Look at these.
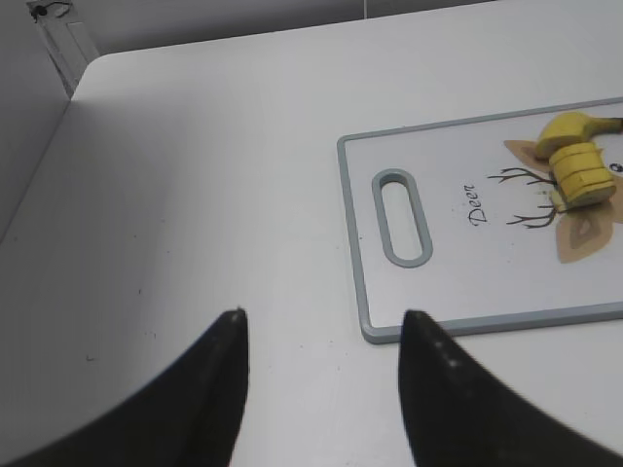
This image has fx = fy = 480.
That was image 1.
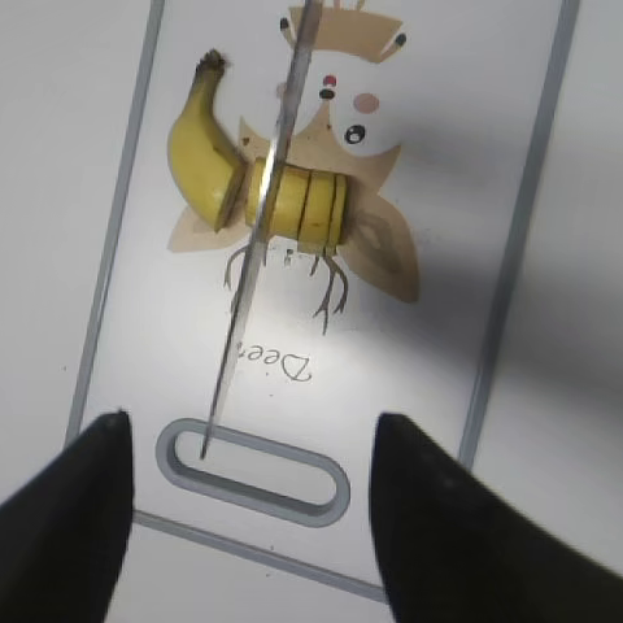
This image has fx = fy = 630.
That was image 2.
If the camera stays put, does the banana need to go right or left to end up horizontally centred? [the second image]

right

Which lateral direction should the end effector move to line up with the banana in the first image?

right

